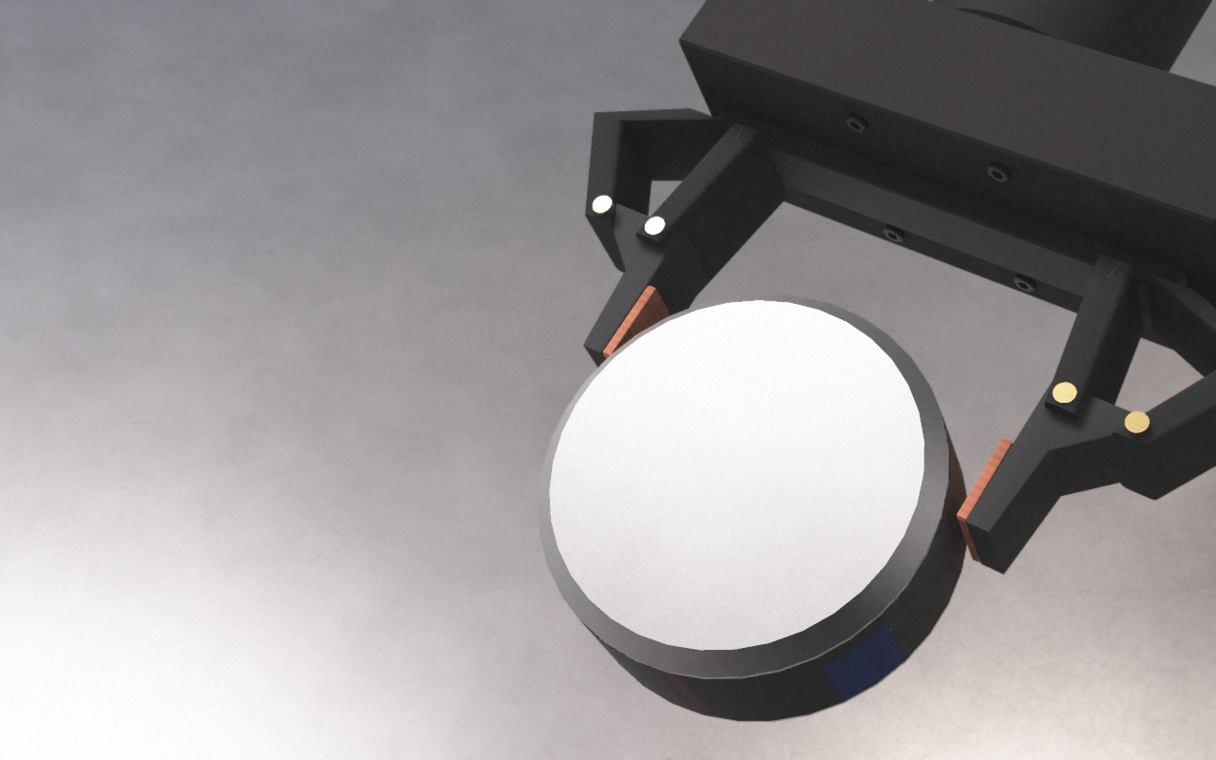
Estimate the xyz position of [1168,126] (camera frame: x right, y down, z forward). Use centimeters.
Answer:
(10.9, -4.9, 34.8)

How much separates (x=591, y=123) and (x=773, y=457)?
632 mm

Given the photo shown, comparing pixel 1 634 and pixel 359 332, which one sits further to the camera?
pixel 359 332

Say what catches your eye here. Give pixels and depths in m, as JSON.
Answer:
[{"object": "can", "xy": [755, 507], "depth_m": 0.350}]

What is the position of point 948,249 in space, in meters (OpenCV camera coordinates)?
(0.078, -0.030, 0.410)

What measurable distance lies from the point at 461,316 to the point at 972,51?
0.501 m

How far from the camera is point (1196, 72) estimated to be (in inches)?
40.85

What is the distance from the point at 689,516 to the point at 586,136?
62.5 centimetres

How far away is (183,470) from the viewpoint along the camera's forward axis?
769 mm

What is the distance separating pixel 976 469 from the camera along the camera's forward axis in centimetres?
79.9

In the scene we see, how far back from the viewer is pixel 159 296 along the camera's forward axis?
84.7cm

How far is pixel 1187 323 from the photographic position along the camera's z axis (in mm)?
352

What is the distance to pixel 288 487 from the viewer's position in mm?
766

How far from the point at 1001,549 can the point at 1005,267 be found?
0.069 meters

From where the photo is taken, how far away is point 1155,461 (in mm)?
341

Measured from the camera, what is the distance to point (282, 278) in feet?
2.826

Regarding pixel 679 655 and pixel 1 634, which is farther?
pixel 1 634

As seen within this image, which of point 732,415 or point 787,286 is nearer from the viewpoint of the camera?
point 732,415
